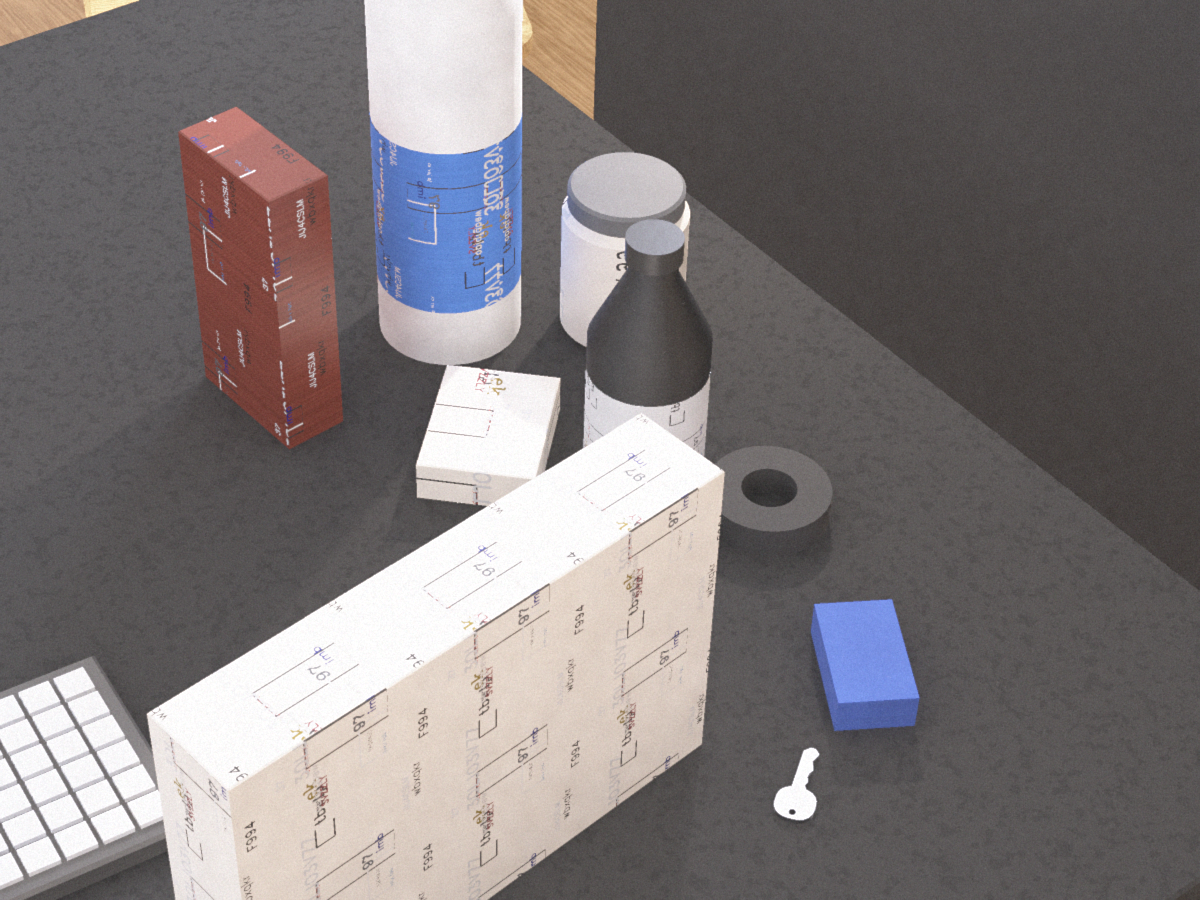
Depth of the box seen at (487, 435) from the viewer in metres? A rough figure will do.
About 1.3 m.
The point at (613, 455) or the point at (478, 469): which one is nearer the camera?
The point at (613, 455).
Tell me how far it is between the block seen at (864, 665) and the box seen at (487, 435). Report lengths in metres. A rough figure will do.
About 0.3 m.
